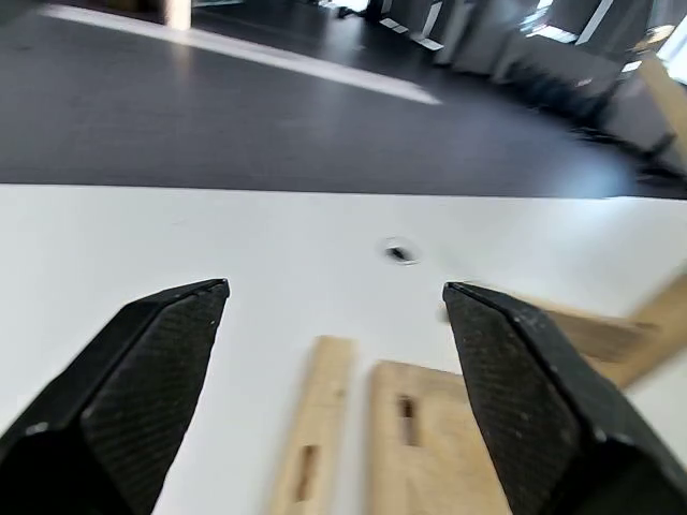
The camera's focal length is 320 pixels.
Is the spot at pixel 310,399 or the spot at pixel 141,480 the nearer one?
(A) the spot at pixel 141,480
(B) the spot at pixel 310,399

(A) the spot at pixel 141,480

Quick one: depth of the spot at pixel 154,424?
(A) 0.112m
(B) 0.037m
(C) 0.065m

(C) 0.065m

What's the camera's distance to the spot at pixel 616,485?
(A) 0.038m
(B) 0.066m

(B) 0.066m

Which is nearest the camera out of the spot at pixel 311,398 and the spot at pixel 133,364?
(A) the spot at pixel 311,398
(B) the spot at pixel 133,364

(B) the spot at pixel 133,364

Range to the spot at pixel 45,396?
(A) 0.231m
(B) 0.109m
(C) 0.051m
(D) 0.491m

(C) 0.051m

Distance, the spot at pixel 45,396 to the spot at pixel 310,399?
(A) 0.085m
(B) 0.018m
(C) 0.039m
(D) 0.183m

(D) 0.183m

